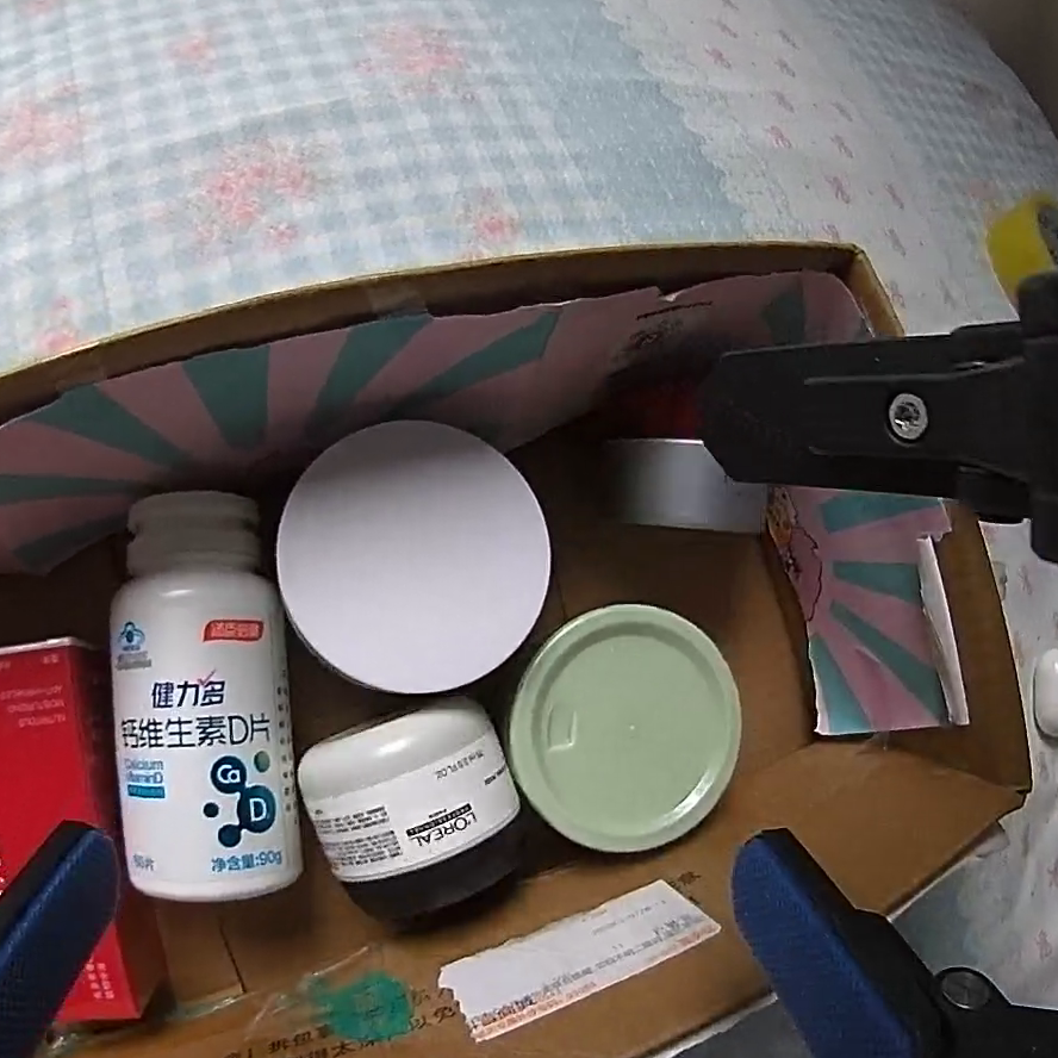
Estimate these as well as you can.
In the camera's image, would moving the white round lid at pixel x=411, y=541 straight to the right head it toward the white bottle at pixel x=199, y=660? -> No.
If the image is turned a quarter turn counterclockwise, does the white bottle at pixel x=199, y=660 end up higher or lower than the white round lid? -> Lower.
